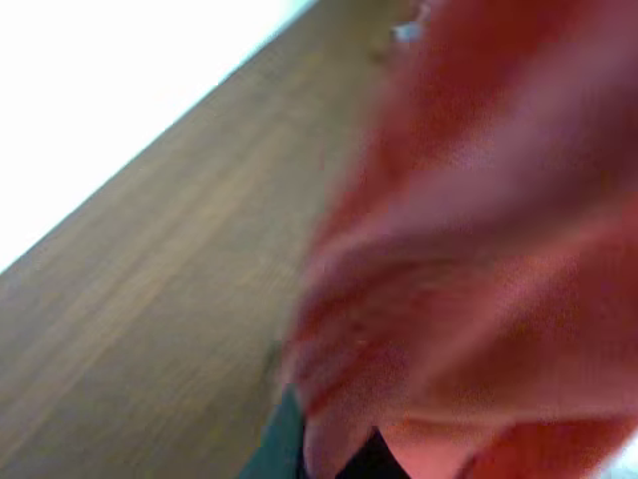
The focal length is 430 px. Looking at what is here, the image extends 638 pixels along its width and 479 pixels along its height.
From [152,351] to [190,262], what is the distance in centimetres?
9.4

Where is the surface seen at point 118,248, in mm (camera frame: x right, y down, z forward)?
(-206, 9, 445)

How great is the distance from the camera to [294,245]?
0.448 meters

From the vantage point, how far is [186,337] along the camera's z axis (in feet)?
1.299

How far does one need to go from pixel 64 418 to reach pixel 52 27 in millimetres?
329

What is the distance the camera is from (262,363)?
0.384m

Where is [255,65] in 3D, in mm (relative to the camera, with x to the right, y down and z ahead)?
(-88, -242, 604)

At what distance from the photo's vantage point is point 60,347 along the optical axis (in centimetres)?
38.9

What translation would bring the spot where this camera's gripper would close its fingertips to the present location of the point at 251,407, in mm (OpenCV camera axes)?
(-57, 108, 268)

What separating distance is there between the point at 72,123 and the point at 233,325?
0.254 meters

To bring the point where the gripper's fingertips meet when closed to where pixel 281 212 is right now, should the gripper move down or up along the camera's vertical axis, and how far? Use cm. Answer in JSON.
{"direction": "up", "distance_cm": 6.3}

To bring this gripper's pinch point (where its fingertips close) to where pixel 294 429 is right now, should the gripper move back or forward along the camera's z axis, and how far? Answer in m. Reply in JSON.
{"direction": "back", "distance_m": 0.028}

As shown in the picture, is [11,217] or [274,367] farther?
[11,217]

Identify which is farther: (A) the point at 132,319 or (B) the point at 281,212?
(B) the point at 281,212

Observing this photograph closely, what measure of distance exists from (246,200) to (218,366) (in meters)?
0.184

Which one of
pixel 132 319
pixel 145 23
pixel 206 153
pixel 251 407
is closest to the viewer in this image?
pixel 251 407

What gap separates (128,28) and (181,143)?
0.442ft

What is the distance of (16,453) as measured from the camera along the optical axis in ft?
1.128

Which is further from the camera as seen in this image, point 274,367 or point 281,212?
point 281,212

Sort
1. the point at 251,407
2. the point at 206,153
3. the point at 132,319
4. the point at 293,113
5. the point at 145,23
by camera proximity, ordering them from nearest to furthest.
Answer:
the point at 251,407, the point at 132,319, the point at 145,23, the point at 206,153, the point at 293,113

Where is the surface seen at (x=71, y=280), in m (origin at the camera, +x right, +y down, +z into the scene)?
(-0.244, 0.040, 0.425)

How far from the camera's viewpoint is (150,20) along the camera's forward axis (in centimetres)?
44.9

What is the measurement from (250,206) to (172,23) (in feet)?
0.718

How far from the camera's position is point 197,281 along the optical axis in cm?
42.6

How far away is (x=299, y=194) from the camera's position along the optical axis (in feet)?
1.587

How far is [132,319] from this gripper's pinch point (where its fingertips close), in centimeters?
35.7

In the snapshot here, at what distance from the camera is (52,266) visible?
17.03 inches
